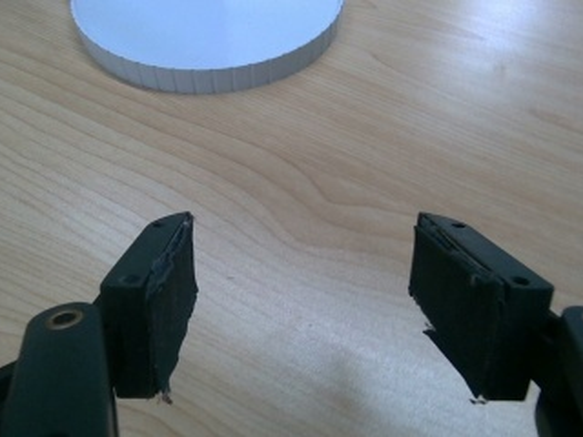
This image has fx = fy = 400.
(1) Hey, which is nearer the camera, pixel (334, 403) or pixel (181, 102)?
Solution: pixel (334, 403)
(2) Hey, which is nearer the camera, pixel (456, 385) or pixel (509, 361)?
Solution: pixel (509, 361)
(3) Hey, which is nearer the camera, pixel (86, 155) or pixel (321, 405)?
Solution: pixel (321, 405)
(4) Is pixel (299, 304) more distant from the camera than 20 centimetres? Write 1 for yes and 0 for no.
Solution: 0
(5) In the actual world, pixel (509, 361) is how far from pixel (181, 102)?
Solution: ~18.9 centimetres
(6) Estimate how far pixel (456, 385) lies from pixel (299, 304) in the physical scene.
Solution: ~6.1 centimetres
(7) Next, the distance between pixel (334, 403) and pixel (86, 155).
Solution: ~15.6 centimetres
